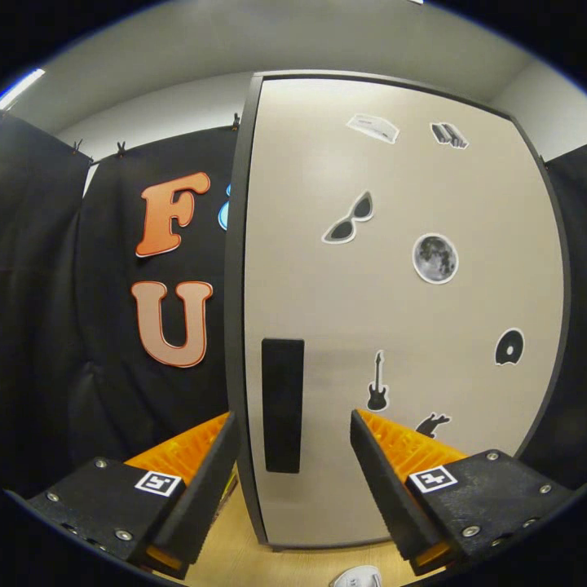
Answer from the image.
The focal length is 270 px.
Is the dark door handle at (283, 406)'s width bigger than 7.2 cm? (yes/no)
no
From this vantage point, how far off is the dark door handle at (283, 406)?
about 20.6 cm
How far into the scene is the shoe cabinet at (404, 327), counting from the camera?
about 20.4 cm
